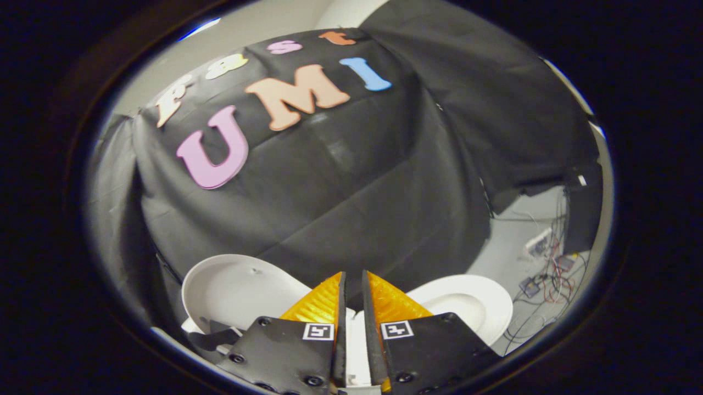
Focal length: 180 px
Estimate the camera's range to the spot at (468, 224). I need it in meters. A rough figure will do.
about 0.83 m
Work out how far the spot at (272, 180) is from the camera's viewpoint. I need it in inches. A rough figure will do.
about 22 in
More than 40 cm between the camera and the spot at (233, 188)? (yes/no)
yes
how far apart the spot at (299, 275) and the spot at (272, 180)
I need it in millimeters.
about 400 mm
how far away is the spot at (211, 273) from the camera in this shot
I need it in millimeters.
about 224 mm
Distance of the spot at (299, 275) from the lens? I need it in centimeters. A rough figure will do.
about 59 cm
